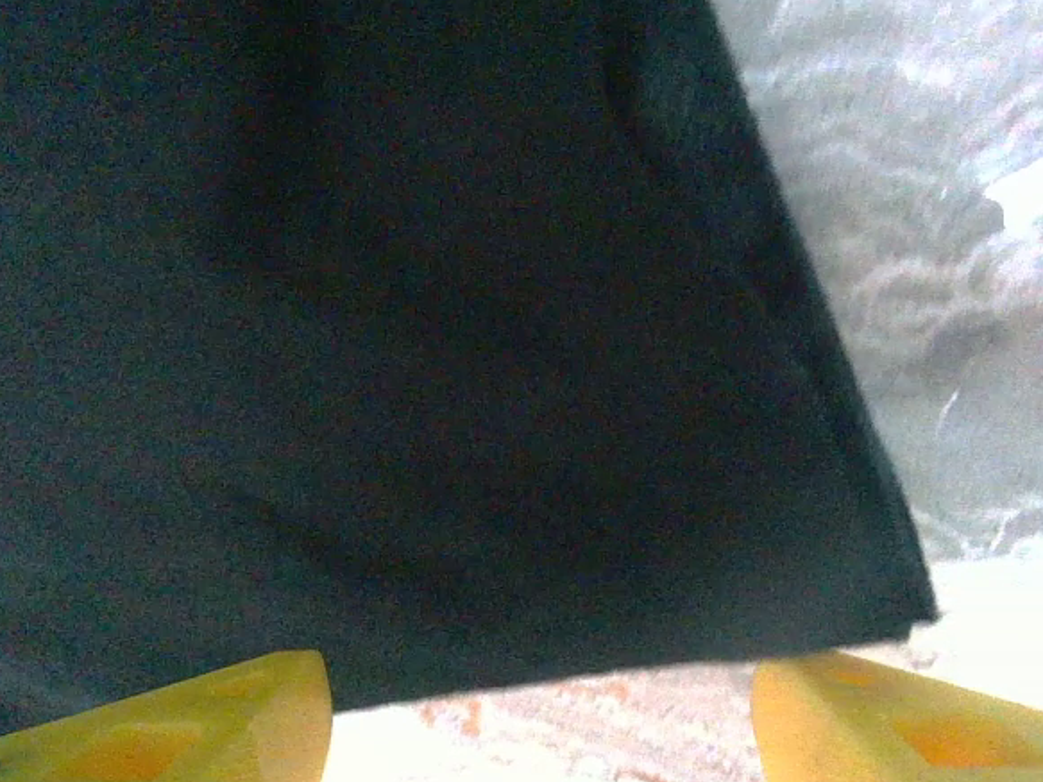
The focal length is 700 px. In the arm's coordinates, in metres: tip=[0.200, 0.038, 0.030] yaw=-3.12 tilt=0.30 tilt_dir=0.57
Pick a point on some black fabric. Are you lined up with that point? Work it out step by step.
Black fabric: pixel (457, 244)
Going straight down, the gripper lands at: (572, 573)
Error right in the picture ≈ -0.015 m
Error up in the picture ≈ 0.052 m
Picture right, in the arm's axes = (cos(yaw), sin(yaw)) = (cos(-3.12), sin(-3.12)) = (-1.000, -0.022)
Picture up, in the arm's axes = (-sin(yaw), cos(yaw)) = (0.022, -1.000)
Move = error right × picture right + error up × picture up = -0.015 × (-1.000, -0.022) + 0.052 × (0.022, -1.000) = (0.016, -0.052) m
Goal = tip + move = (0.200, 0.038) + (0.016, -0.052) = (0.216, -0.014) m
Distance to move = √(0.016² + (-0.052)²) = 0.054 m
Lined up (within 0.02 m)? 0.054 ≥ 0.02, so no
